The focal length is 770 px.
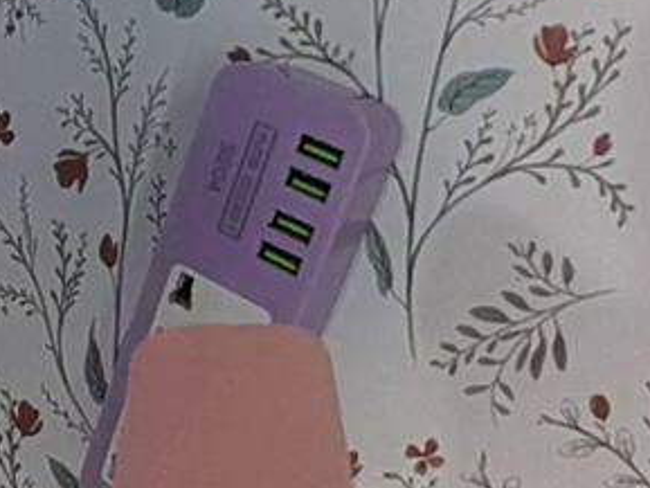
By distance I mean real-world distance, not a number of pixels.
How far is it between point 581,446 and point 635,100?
0.331ft

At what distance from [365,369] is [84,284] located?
10.7cm

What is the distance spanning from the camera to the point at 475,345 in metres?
0.224

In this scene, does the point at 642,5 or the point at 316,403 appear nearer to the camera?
the point at 316,403

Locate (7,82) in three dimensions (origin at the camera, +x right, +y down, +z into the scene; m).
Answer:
(-0.120, -0.060, 0.268)

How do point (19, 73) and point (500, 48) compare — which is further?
point (19, 73)

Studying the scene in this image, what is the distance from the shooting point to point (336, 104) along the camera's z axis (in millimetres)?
196

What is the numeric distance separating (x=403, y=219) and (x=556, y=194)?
45 millimetres

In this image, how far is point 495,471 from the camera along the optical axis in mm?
227

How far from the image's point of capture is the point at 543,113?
0.679 feet

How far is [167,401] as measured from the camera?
0.279 feet

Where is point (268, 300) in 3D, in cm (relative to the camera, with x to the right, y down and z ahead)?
(-1.5, 1.5, 21.1)

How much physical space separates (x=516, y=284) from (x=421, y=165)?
4.4cm

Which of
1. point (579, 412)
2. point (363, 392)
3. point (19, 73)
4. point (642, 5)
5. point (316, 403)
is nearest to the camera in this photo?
point (316, 403)

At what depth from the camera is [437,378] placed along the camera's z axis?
0.229 m

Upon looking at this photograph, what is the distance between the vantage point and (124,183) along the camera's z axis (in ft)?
0.842

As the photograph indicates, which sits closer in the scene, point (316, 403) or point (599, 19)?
point (316, 403)

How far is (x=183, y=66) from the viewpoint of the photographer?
0.242m

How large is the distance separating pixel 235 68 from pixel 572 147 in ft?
0.315

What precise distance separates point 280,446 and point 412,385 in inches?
6.19

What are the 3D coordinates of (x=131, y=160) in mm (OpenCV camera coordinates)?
(-66, -28, 254)

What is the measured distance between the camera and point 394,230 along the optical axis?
22.7 centimetres

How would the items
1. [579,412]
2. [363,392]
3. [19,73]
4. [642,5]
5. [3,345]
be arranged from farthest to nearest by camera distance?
[3,345]
[19,73]
[363,392]
[579,412]
[642,5]
